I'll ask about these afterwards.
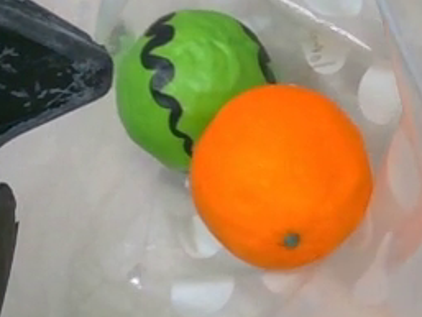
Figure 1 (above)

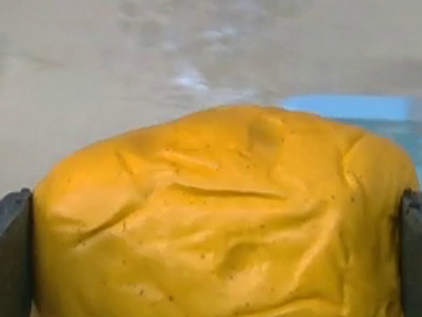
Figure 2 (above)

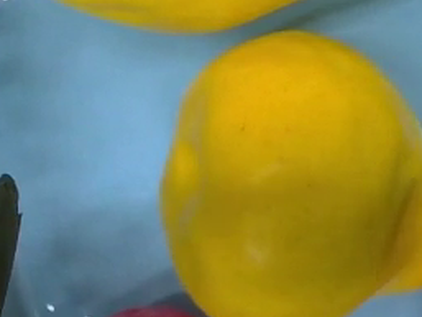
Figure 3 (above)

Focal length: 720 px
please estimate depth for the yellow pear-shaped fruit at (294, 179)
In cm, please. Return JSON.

{"estimate_cm": 15.0}

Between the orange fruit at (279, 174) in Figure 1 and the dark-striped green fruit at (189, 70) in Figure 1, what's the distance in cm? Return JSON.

{"estimate_cm": 7.4}

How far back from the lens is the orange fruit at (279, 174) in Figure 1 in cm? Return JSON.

{"estimate_cm": 28.0}

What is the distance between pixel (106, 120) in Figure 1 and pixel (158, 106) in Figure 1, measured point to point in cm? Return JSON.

{"estimate_cm": 12.3}

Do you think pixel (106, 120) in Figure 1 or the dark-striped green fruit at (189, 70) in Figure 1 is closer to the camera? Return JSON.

{"estimate": "dark-striped green fruit at (189, 70) in Figure 1"}

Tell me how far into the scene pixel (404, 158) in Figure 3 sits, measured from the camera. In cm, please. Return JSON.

{"estimate_cm": 15.7}

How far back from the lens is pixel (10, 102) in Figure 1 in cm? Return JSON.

{"estimate_cm": 15.9}

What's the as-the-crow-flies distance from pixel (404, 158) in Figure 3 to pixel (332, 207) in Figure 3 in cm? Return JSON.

{"estimate_cm": 2.1}

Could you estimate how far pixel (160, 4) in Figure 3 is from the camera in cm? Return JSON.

{"estimate_cm": 16.2}

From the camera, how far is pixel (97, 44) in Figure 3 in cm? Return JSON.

{"estimate_cm": 21.1}

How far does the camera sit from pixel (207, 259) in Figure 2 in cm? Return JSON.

{"estimate_cm": 12.0}

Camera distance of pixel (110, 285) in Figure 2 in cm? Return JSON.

{"estimate_cm": 12.3}

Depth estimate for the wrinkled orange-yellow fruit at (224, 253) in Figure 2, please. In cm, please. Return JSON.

{"estimate_cm": 12.1}

